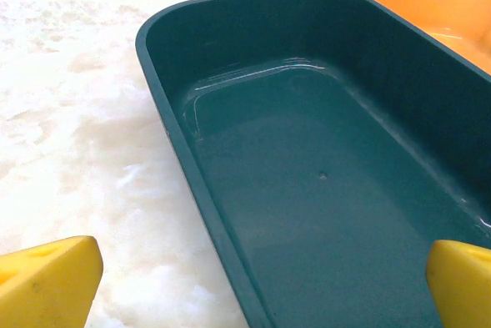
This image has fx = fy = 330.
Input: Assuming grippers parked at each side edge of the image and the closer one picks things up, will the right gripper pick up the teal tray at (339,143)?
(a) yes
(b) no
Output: a
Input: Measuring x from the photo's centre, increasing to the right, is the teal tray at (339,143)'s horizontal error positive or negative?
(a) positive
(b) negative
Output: a
